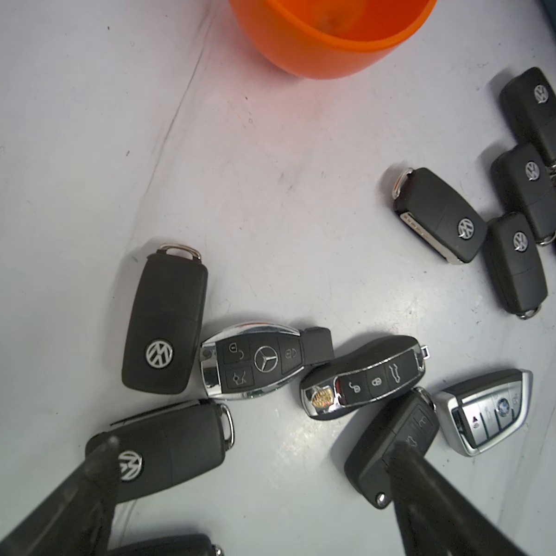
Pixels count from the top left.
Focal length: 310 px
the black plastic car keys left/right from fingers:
left by 0.04 meters
